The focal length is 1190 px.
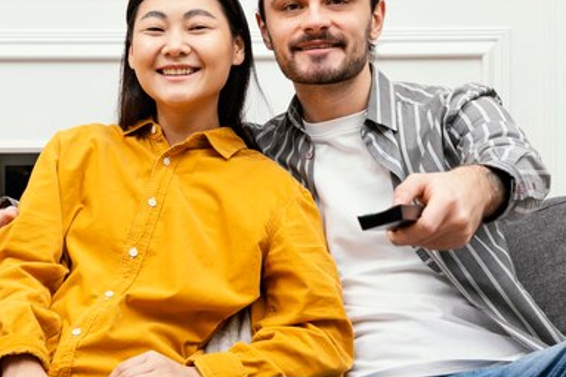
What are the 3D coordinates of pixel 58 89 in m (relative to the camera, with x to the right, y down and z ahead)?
(-0.53, -0.23, 2.77)

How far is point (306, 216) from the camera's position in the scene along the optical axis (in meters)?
1.83

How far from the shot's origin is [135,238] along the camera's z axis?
1.81 metres

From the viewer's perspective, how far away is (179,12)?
1.91 meters

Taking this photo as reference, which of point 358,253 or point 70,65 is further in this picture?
point 70,65

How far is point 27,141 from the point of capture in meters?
2.77

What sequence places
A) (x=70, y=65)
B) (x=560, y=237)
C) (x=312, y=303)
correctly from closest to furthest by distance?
1. (x=312, y=303)
2. (x=560, y=237)
3. (x=70, y=65)

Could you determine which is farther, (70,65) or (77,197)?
(70,65)

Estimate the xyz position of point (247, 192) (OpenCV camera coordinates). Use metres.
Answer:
(-0.06, 0.01, 1.85)

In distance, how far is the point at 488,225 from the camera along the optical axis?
1.85m

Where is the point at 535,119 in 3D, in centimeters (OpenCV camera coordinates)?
(59, -16, 280)

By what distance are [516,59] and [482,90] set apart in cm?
93

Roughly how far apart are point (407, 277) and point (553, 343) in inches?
9.9

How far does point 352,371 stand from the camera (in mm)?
1793

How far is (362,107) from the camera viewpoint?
1.96 metres

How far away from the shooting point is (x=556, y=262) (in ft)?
6.65

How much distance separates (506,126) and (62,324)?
2.37ft

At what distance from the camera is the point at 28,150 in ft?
9.08

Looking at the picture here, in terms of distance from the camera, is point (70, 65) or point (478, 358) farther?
point (70, 65)

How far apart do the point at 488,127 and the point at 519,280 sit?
34cm

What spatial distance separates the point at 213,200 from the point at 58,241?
9.8 inches

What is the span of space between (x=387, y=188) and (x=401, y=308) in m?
0.19

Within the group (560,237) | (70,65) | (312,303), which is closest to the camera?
(312,303)
